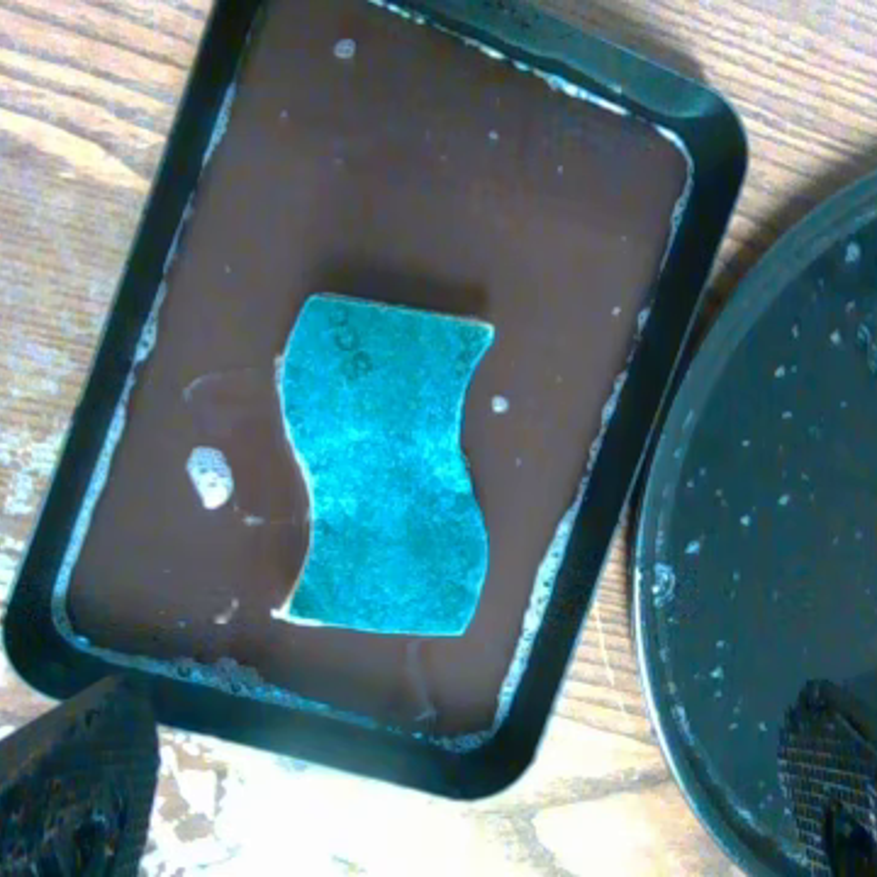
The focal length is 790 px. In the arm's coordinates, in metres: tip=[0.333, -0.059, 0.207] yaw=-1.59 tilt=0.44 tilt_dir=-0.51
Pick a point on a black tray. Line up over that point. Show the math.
Black tray: pixel (45, 658)
Spot straight below the gripper: (350, 495)
Error right in the picture ≈ -0.104 m
Error up in the picture ≈ -0.054 m
Picture right, in the arm's axes = (cos(yaw), sin(yaw)) = (cos(-1.59), sin(-1.59)) = (-0.019, -1.000)
Picture up, in the arm's axes = (-sin(yaw), cos(yaw)) = (1.000, -0.019)
Move = error right · picture right + error up · picture up = -0.104 · (-0.019, -1.000) + (-0.054) · (1.000, -0.019) = (-0.052, 0.105) m
New position = tip + move = (0.333, -0.059) + (-0.052, 0.105) = (0.281, 0.046) m
Length of the move = √((-0.052)² + 0.105²) = 0.117 m
Lined up before moving (within 0.02 m)? 0.117 ≥ 0.02, so no
